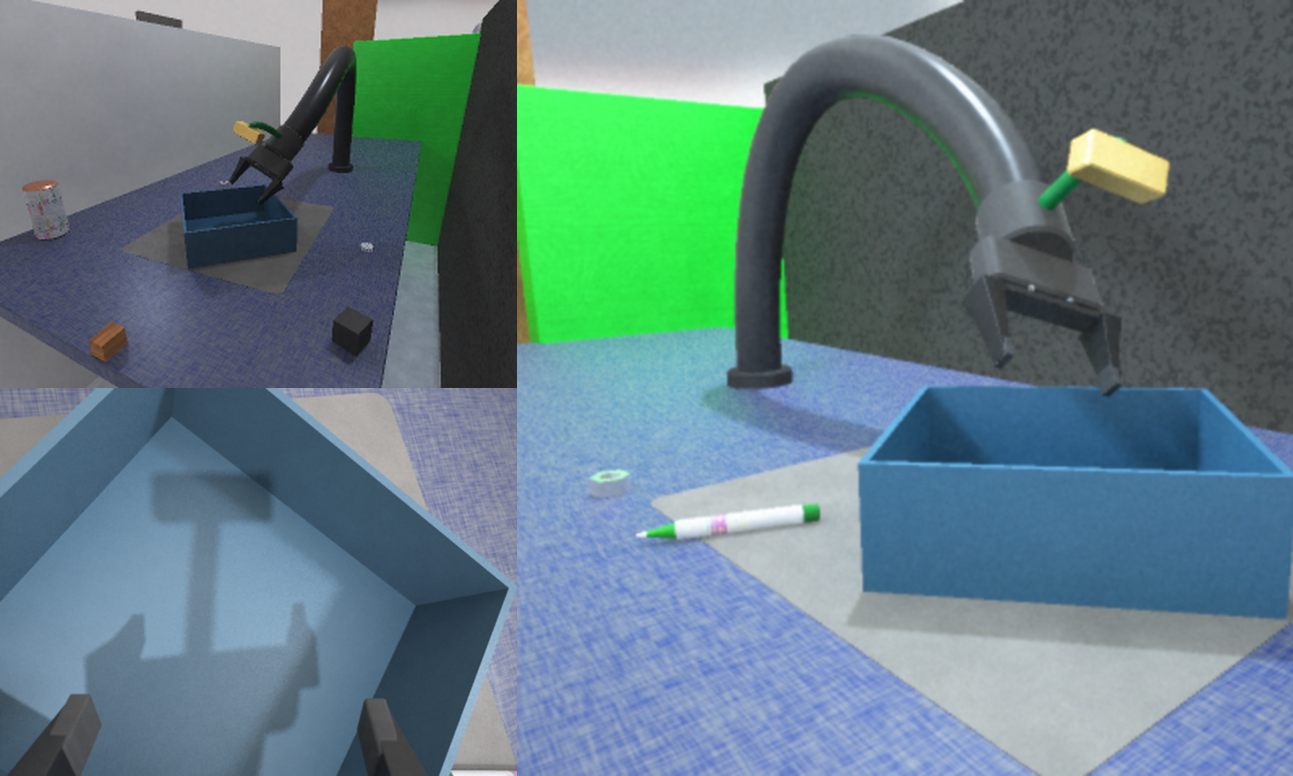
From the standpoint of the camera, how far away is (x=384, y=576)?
0.826ft

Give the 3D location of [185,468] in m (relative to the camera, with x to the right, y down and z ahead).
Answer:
(-0.045, -0.070, 0.229)

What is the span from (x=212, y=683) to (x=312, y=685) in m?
0.061

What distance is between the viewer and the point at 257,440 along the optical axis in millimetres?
207

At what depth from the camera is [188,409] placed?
0.218m

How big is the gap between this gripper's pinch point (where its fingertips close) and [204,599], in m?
0.107

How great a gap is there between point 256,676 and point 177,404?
16.7cm

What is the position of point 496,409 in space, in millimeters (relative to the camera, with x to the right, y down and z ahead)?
(215, -155, 334)

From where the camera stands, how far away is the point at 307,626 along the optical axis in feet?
0.764

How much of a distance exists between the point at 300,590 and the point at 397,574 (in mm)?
64

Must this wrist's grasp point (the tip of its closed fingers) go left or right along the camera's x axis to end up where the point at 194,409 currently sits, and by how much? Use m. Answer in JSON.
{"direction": "left", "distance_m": 0.028}

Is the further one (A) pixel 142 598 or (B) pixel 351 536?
(B) pixel 351 536

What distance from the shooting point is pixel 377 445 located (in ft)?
0.927

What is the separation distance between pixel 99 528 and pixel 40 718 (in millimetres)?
102

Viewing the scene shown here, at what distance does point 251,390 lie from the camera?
0.179m

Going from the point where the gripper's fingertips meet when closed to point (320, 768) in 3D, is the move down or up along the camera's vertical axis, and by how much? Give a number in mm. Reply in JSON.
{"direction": "down", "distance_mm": 69}

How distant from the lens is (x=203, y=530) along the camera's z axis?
225 millimetres

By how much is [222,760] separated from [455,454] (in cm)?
29.2

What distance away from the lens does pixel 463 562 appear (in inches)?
7.78

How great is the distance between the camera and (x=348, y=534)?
234 mm

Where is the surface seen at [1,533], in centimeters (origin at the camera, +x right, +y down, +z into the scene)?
(-10.1, -1.9, 14.7)

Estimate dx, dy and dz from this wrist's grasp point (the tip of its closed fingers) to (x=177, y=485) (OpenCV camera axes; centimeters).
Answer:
(-3.9, -10.0, 10.8)

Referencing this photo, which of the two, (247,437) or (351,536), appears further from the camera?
(351,536)

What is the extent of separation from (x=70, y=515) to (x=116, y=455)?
40 millimetres
